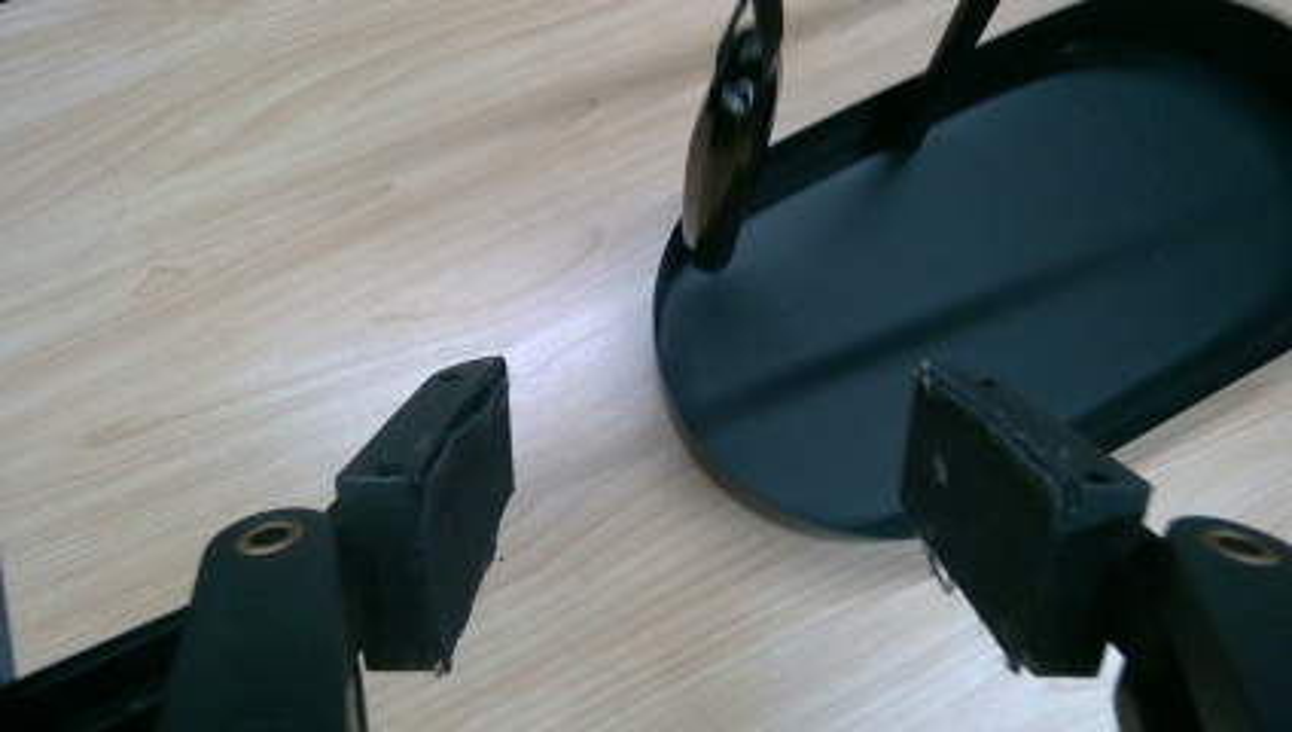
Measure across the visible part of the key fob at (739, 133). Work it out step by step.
Real size ≈ 1.9 cm
Opposite edges: (695, 122), (766, 140)
Size in pixels = √((766 - 695)² + (140 - 122)²) = 73 px
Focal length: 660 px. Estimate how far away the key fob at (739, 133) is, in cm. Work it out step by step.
Depth = focal length · real size / size in pixels = 660 · 1.9 / 73 = 17.2 cm
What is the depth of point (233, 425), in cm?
25.4
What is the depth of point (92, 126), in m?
0.30
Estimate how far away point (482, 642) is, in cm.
22.9
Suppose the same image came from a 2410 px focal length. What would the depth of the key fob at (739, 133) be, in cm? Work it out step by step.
Depth = focal length · real size / size in pixels = 2410 · 1.9 / 73 = 62.7 cm
